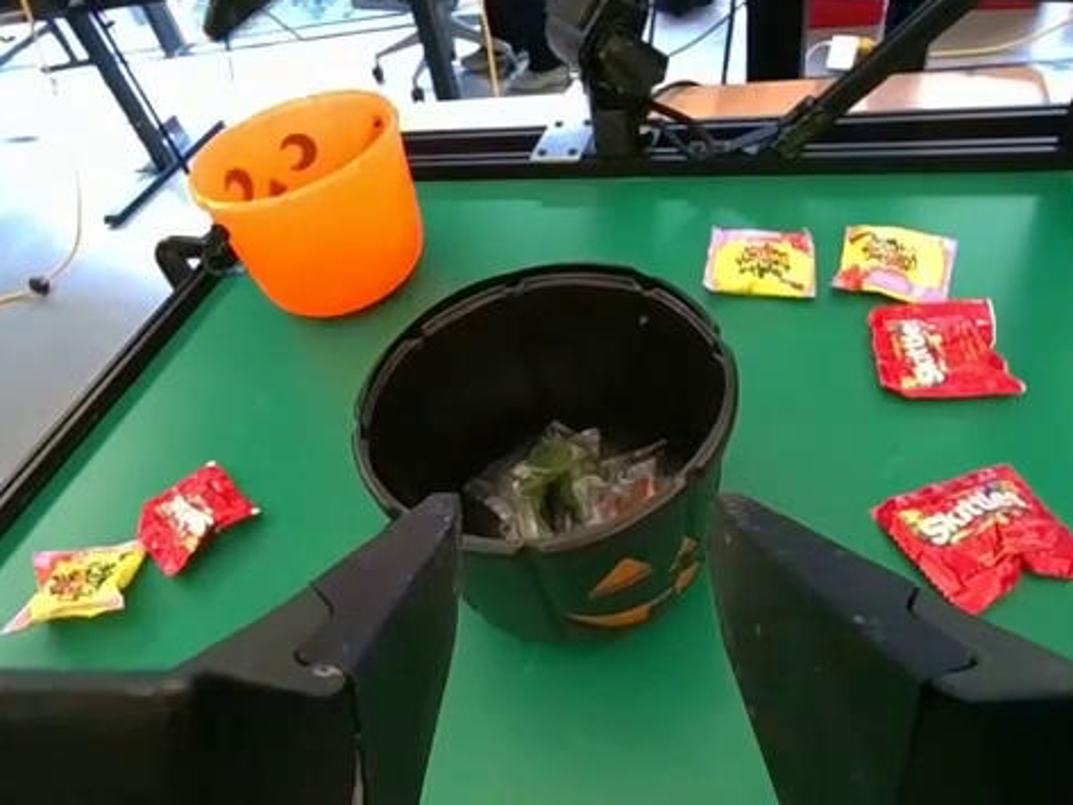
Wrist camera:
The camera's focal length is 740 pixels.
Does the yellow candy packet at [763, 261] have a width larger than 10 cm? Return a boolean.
false
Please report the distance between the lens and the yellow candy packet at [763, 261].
around 54.6 cm
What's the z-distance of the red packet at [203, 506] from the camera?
around 50.0 cm
